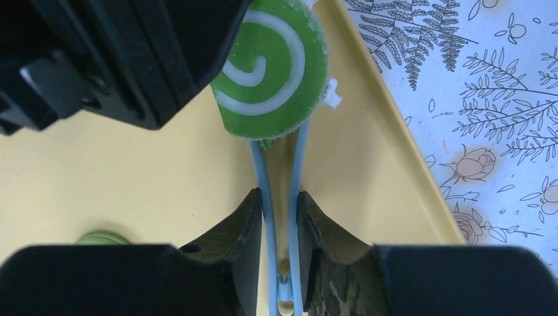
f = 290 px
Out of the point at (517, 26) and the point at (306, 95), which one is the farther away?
the point at (517, 26)
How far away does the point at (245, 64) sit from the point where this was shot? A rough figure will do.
11 cm
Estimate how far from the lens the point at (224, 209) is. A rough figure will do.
16 cm
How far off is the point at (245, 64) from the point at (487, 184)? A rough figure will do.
14 cm
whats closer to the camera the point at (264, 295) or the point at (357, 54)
the point at (357, 54)
